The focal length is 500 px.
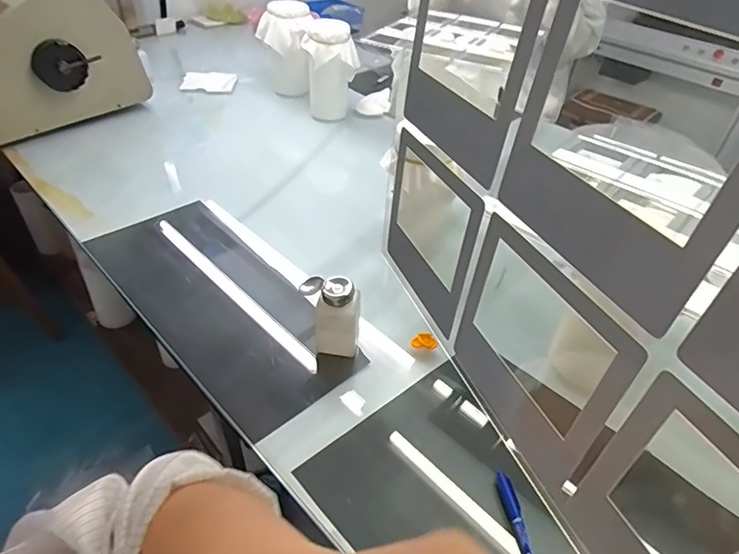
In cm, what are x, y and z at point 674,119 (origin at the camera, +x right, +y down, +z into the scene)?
(133.8, -69.0, 217.8)

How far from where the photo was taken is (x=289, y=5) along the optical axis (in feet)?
4.084

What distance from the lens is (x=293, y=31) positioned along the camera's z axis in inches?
46.91

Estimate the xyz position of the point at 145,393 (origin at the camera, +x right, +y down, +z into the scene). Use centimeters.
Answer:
(-81.5, 42.6, 180.5)

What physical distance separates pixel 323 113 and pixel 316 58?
192 mm

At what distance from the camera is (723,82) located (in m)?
1.915

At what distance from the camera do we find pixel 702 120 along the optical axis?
2.022 meters

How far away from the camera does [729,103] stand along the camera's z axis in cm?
193.6

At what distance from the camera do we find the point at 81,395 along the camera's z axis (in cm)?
175.1

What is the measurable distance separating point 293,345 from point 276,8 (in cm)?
117.6

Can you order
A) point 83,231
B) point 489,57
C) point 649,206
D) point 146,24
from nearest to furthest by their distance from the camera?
point 649,206
point 489,57
point 83,231
point 146,24

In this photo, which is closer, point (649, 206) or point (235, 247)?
point (649, 206)

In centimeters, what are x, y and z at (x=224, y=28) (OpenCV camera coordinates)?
(-55.1, -94.5, 188.1)

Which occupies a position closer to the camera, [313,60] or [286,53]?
[313,60]

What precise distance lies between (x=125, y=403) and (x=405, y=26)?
1.583 m

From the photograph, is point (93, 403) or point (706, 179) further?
point (93, 403)

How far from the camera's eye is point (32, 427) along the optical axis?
5.663ft

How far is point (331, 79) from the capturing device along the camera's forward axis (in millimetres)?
1199

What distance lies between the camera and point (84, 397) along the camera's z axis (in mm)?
1754

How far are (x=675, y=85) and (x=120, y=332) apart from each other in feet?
7.865

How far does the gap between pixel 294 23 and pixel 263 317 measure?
3.608ft

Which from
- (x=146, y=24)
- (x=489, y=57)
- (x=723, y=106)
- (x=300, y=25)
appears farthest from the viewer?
(x=723, y=106)

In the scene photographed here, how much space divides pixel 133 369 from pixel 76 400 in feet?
0.759
